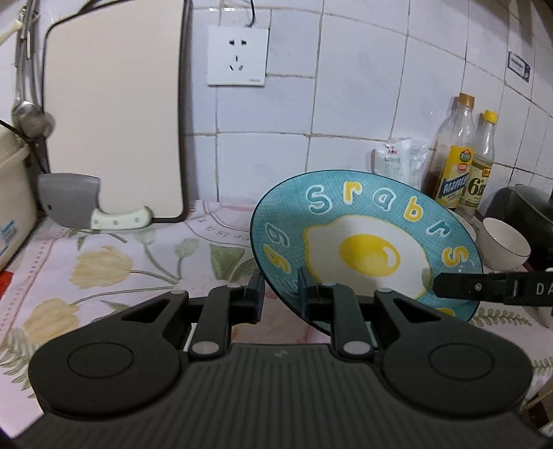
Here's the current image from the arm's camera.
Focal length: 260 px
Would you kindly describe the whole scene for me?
A black gripper is in the foreground, in front of a colourful oval plate that is tilted up above a flower-patterned cloth. Behind it are a pale cutting board, a cleaver and a white tiled wall with a socket plate. Glass bottles and some dishes stand on the right.
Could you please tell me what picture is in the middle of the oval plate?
It shows a fried egg with a yellow yolk.
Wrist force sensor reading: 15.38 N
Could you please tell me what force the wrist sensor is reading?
The wrist force sensor is reading 15.38 N.
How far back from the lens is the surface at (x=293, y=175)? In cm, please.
44.6
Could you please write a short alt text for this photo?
A robot gripper reaches toward a decorated oval plate on a kitchen counter with a tiled wall behind it.
